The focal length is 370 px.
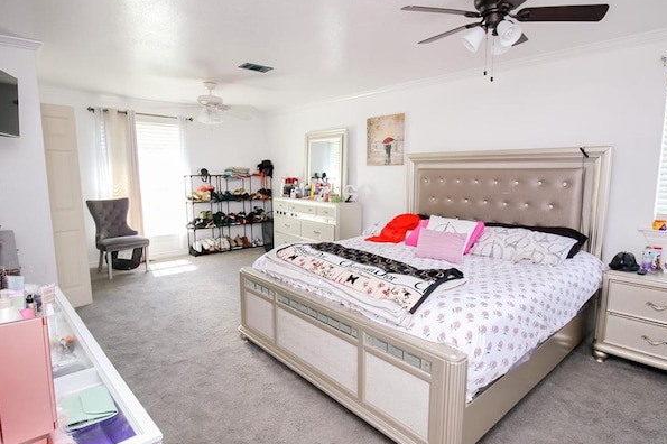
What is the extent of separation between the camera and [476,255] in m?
3.04

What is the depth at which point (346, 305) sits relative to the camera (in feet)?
6.95

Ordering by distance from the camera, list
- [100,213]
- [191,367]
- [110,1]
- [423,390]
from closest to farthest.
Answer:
[423,390], [110,1], [191,367], [100,213]

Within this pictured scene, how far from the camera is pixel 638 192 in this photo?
2.81 metres

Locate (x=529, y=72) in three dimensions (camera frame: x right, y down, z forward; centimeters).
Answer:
(177, -134, 329)

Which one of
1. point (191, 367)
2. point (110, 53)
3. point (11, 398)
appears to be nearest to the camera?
point (11, 398)

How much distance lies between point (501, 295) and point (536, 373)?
693 mm

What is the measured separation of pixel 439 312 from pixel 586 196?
2.11 metres

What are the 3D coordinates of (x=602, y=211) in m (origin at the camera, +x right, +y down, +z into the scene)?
(2.16, -0.08, 2.92)

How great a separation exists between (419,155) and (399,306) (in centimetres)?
258

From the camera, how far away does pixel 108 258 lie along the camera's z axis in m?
4.78

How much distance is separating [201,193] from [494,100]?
15.1 ft

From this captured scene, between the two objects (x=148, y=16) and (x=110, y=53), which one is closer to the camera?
(x=148, y=16)

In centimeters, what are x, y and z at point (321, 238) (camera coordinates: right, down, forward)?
(-17, 22, 504)

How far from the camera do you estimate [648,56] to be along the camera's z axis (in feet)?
8.89

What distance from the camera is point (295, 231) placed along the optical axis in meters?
5.56

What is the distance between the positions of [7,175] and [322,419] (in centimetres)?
331

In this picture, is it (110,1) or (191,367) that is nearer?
(110,1)

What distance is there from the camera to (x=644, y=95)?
2743 mm

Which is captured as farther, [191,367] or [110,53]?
[110,53]

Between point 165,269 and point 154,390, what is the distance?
124 inches

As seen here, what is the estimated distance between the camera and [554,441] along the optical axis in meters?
1.91

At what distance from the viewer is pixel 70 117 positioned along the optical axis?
3716 mm
